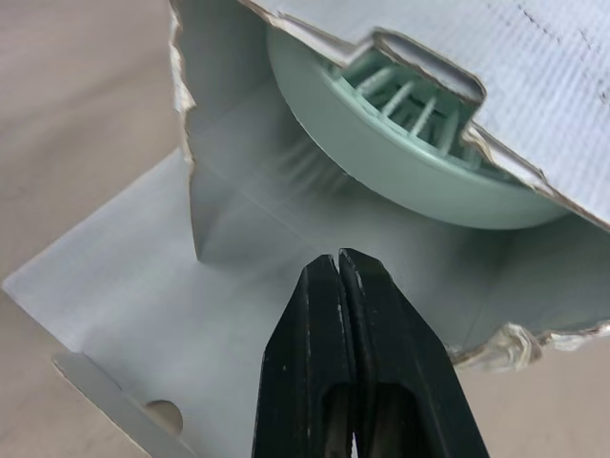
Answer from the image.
Operator: How much is the distance from the spot at (x=91, y=222) to the spot at (x=231, y=258)? I need it in centimeters. Just the number.
Robot: 5.6
Operator: How far away from the viewer does the spot at (x=573, y=125) sit? I need it in centimeters. Just the number.
Robot: 8.5
Operator: How far off is the spot at (x=234, y=335) from the spot at (x=246, y=226)? I need it in centimeters. Just the number.
Robot: 4.4
